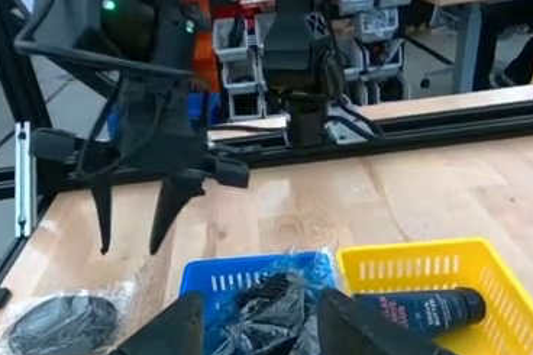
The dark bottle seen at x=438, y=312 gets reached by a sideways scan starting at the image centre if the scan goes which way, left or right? Right.
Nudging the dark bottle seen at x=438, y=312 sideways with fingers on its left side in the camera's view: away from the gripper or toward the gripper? Away from the gripper.
